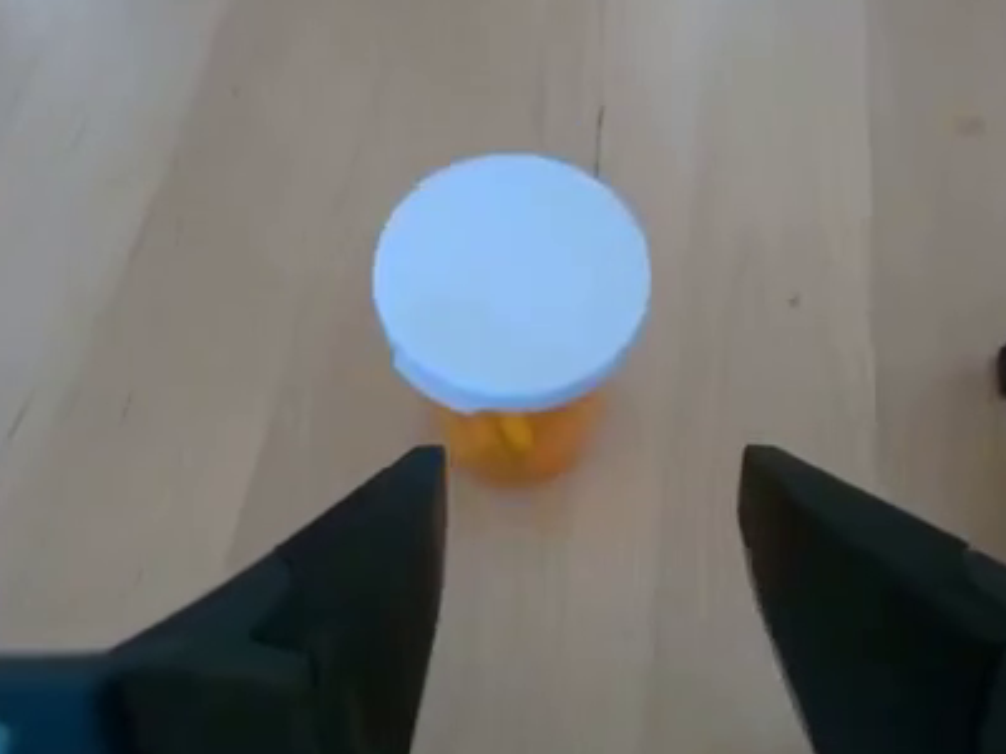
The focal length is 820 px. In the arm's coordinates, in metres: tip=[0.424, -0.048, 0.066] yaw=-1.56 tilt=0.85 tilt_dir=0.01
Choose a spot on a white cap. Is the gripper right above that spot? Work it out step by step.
White cap: pixel (511, 255)
Spot straight below the gripper: (573, 601)
Offset right in the picture: about -0.013 m
Offset up in the picture: about 0.043 m
Picture right, in the arm's axes = (cos(yaw), sin(yaw)) = (cos(-1.56), sin(-1.56)) = (0.011, -1.000)
Picture up, in the arm's axes = (-sin(yaw), cos(yaw)) = (1.000, 0.011)
Move = offset right * picture right + offset up * picture up = -0.013 * (0.011, -1.000) + 0.043 * (1.000, 0.011) = (0.043, 0.013) m
Goal = tip + move = (0.424, -0.048) + (0.043, 0.013) = (0.467, -0.035) m
Distance to move = sqrt(0.043^2 + 0.013^2) = 0.045 m
Lined up (within 0.02 m)? 0.045 >= 0.02, so no
